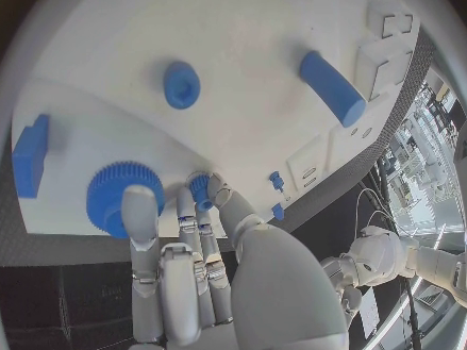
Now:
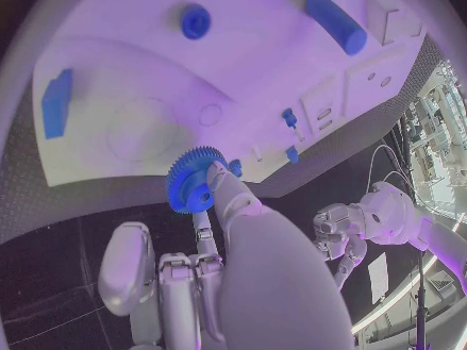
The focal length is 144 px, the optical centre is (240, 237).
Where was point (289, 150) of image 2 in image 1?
[275, 208]
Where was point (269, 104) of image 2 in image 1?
[257, 169]
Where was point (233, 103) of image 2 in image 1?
[221, 170]
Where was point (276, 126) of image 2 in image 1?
[262, 188]
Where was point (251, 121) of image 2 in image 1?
[238, 186]
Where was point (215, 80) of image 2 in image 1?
[203, 147]
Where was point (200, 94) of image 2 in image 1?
[187, 160]
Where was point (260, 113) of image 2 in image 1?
[247, 178]
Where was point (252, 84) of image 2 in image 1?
[241, 151]
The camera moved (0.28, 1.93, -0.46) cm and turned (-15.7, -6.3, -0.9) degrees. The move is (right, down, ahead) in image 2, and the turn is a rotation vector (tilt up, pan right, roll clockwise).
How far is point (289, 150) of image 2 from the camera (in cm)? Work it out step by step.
Same point in image 1: (275, 208)
Lens distortion: too large to triangulate
Depth by eye ≈ 24.7 cm
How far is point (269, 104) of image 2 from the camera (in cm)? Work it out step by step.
Same point in image 1: (257, 169)
Lens distortion: too large to triangulate
Depth by eye ≈ 13.0 cm
